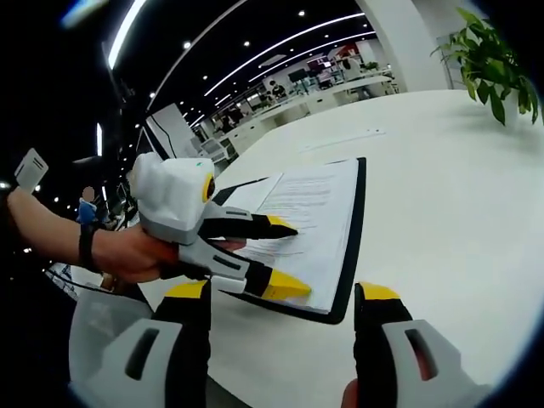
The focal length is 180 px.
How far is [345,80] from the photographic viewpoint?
3.40 meters

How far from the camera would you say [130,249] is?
13.3 cm

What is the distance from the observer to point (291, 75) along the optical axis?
4530 millimetres

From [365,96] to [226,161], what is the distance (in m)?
3.72

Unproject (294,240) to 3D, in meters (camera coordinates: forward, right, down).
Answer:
(0.244, 0.022, 0.045)

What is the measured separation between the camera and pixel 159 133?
356.6cm

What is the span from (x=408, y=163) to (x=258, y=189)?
1.127ft

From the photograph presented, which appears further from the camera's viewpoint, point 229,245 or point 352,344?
point 229,245

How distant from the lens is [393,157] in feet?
0.96

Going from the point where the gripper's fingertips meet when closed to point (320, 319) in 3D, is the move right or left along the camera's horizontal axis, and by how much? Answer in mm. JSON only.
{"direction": "right", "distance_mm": 37}

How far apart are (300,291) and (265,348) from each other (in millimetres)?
76

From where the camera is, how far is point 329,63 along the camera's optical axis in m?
3.58

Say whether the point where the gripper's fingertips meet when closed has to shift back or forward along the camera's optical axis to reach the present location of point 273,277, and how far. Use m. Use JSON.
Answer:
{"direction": "forward", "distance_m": 0.034}

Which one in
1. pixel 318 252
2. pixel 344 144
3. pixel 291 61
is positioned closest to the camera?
pixel 318 252

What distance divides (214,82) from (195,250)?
605.6cm

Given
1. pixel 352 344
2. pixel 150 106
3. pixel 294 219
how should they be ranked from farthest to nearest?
pixel 150 106
pixel 294 219
pixel 352 344

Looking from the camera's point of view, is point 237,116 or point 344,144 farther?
point 237,116

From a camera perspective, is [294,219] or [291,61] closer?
[294,219]

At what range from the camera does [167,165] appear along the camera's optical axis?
12.8cm

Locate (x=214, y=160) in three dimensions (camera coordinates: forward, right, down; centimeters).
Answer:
(328.5, -125.4, -93.9)

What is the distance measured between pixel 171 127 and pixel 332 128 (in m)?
4.76

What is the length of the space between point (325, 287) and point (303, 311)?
0.04 meters

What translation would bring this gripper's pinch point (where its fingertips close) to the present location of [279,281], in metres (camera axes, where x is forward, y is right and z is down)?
(0.033, -0.003, 0.007)

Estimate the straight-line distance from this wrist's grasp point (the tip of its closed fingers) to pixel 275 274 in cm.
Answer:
3.8

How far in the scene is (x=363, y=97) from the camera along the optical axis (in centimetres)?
356.3

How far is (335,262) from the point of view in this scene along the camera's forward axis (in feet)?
0.61

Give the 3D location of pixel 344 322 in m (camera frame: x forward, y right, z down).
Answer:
(0.137, 0.063, 0.109)
